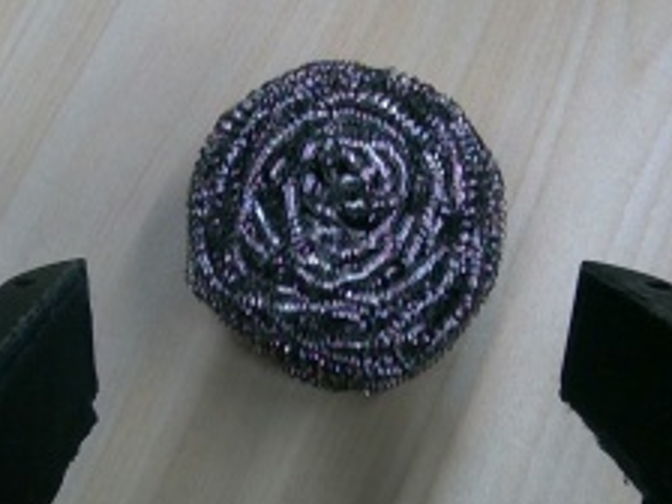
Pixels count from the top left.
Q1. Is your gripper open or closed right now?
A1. It is open.

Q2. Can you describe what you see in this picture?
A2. A round, dark metallic scourer with a purplish sheen sits on a light wood-grain surface, with two black gripper fingers at the left and right edges.

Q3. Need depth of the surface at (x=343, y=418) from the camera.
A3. 14.1 cm

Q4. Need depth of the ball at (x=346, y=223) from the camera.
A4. 10.9 cm

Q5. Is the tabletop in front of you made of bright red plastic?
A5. No, the surface is pale and has a wood-grain look.

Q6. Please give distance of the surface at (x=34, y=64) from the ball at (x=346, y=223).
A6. 9.2 cm

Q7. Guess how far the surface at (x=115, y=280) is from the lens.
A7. 14.2 cm

